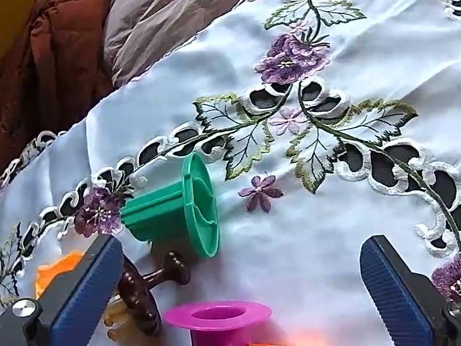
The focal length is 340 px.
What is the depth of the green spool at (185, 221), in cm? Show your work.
Real size ~ 5.5 cm
Edges: (160, 188), (212, 255)
Size in the image = sqrt((212 - 160)**2 + (255 - 188)**2) = 85 px
Distance = focal length * real size / size in the image = 340 * 5.5 / 85 = 22.0 cm
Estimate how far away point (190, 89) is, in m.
0.31
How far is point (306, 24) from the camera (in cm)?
30.4
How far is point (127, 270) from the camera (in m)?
0.17
